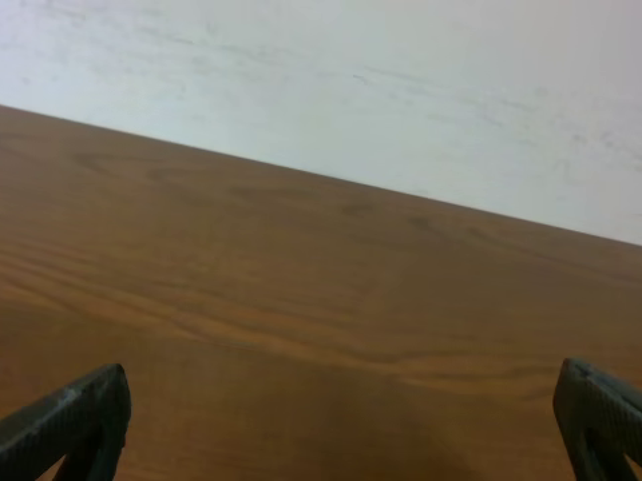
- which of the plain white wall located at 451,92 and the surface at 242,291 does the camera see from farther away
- the plain white wall located at 451,92
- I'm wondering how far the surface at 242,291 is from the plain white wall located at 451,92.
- 0.352 m
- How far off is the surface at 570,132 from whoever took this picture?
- 0.534 m
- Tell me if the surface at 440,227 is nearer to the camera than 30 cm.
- no
